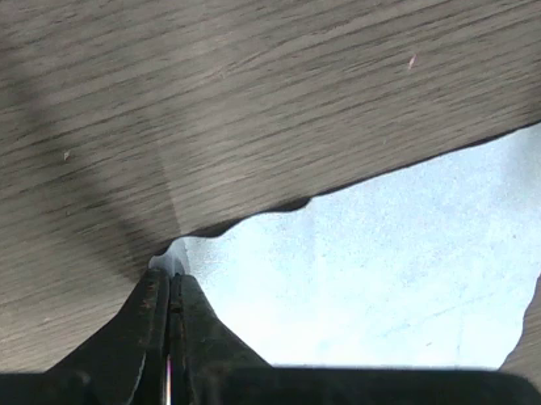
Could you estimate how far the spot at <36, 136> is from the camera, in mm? 109 mm
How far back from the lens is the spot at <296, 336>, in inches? 7.3 in
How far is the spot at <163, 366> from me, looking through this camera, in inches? 3.6 in
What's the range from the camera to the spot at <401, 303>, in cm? 19.8 cm
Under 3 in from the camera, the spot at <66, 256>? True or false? false
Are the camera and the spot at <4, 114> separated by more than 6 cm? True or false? true
